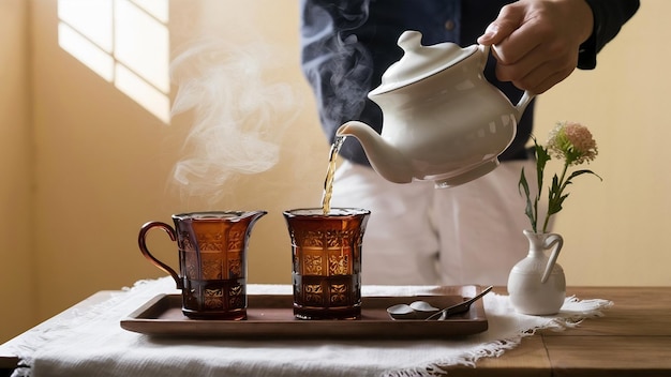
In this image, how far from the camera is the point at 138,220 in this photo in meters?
3.20

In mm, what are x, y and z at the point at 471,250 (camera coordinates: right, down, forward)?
(295, 134, 1858)

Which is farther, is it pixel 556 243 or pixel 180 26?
pixel 180 26

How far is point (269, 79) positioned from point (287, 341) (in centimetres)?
231

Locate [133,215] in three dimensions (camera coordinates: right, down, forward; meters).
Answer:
(-0.75, 0.10, 3.19)

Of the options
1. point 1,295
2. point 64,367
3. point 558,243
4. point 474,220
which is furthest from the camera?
point 1,295

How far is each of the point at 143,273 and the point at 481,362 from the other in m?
2.42

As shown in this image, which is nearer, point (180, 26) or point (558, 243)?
point (558, 243)

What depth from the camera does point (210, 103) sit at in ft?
10.5

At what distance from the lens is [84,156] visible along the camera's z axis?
3178 millimetres

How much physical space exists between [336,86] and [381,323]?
2.77 ft

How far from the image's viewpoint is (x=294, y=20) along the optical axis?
3.18 metres

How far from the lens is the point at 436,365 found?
980mm

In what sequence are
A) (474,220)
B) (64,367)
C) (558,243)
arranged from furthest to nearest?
(474,220) → (558,243) → (64,367)

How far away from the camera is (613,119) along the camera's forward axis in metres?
3.16

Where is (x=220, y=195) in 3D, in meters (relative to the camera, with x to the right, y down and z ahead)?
(-0.44, 0.03, 3.29)

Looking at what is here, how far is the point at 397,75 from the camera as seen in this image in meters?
1.13

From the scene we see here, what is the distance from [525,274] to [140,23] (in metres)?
2.30

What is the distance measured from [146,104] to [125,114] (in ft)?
0.27

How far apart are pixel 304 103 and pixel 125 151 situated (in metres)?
0.70

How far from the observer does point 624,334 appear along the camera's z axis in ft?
3.64

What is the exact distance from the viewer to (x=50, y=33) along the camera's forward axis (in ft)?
10.4
